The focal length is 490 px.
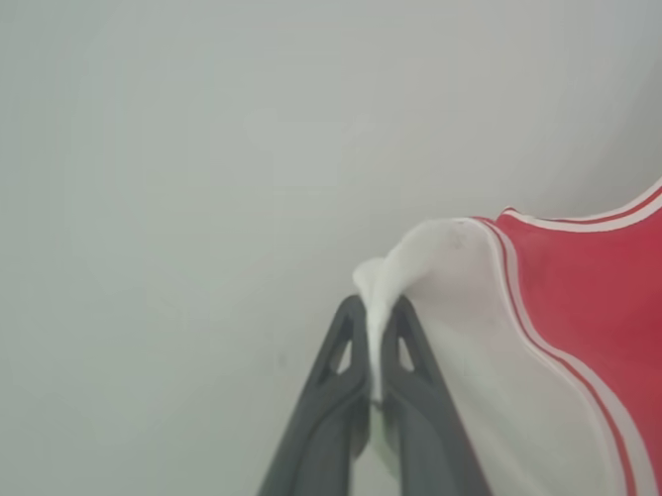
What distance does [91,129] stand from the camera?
0.328m

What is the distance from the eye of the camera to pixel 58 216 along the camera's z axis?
335 mm

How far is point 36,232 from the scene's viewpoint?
33.6 centimetres

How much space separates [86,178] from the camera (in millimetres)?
333
